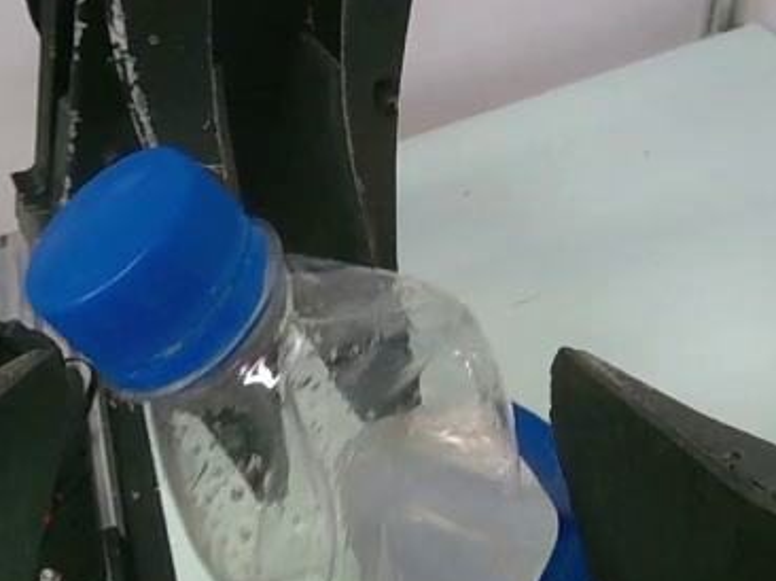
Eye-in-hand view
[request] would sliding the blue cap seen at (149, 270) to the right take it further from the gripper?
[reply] no
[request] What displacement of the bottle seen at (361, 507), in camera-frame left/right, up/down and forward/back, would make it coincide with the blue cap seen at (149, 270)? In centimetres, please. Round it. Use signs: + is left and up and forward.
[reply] 3, 3, -2
